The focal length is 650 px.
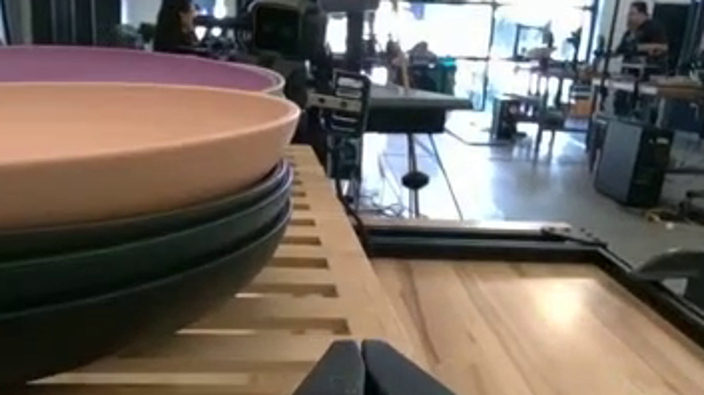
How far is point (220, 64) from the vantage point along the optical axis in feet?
1.468

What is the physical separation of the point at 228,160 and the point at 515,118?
6.215 metres

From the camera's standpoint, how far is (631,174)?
5.002m

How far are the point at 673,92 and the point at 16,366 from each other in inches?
230.37

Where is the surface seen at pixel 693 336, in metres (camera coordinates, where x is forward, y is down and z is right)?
(0.599, 0.127, 0.308)

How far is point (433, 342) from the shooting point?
555 millimetres

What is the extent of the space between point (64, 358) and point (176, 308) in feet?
0.086

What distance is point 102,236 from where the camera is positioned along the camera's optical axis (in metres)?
0.126

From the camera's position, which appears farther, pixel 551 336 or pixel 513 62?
pixel 513 62

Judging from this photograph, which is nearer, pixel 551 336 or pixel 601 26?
pixel 551 336

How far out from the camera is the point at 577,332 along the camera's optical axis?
0.595m

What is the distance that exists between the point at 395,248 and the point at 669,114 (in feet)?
17.677

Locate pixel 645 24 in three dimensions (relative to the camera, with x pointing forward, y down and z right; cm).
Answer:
(566.2, -141.7, 241.7)

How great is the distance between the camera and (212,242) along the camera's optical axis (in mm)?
149

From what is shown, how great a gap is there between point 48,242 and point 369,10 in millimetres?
1102

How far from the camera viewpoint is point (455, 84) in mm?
5935

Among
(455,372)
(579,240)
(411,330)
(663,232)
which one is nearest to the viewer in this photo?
(455,372)

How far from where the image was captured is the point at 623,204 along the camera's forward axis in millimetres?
5000

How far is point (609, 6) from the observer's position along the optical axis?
19.151 ft

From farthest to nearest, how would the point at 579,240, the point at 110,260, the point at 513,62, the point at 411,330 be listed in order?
1. the point at 513,62
2. the point at 579,240
3. the point at 411,330
4. the point at 110,260

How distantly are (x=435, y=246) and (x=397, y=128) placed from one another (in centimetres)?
47.2

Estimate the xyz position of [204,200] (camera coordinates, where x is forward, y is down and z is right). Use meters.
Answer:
(0.149, 0.001, -0.034)

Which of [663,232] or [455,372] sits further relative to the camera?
[663,232]
